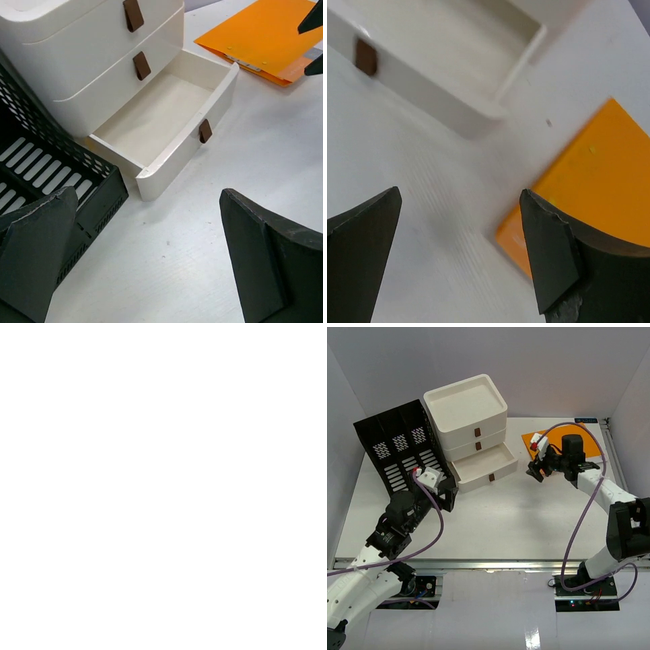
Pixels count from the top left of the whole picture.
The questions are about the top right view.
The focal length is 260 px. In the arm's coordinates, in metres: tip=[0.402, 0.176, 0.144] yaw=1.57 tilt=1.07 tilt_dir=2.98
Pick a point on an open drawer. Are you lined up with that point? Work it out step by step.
Open drawer: pixel (437, 40)
Going straight down, the gripper lands at: (429, 200)
Offset right in the picture ~ 0.000 m
Offset up in the picture ~ 0.174 m
Picture right, in the arm's axes = (cos(yaw), sin(yaw)) = (cos(1.57), sin(1.57)) = (0.001, 1.000)
Picture up, in the arm's axes = (-sin(yaw), cos(yaw)) = (-1.000, 0.001)
Move = offset right * picture right + offset up * picture up = 0.000 * (0.001, 1.000) + 0.174 * (-1.000, 0.001) = (-0.174, 0.000) m
Goal = tip + move = (0.402, 0.176) + (-0.174, 0.000) = (0.228, 0.176) m
Length of the move = sqrt((-0.174)**2 + 0.000**2) = 0.174 m
Lined up (within 0.02 m)? 0.174 >= 0.02, so no
